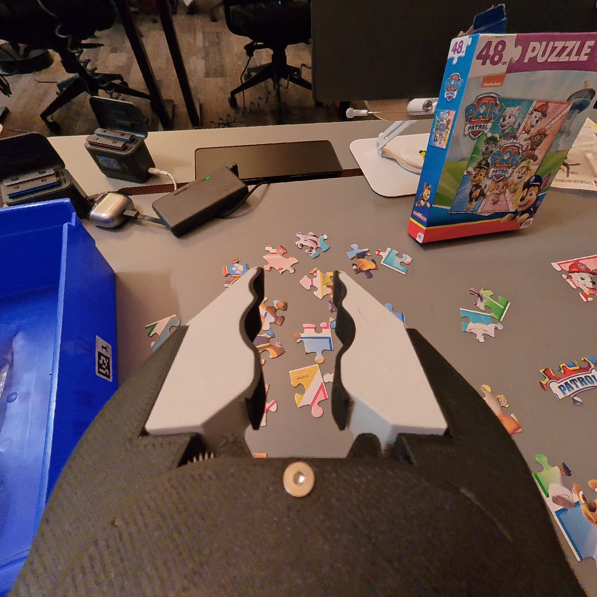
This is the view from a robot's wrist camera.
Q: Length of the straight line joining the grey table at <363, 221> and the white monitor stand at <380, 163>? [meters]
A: Close to 0.153 meters.
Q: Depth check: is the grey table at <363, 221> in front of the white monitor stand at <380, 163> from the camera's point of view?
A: yes
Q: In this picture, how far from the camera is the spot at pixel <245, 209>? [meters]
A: It's roughly 0.412 meters from the lens.
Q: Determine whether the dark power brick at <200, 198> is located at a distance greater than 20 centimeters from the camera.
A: yes
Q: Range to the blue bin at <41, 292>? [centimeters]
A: Approximately 32.3 centimeters.
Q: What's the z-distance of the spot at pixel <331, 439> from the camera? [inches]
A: Approximately 10.1 inches.
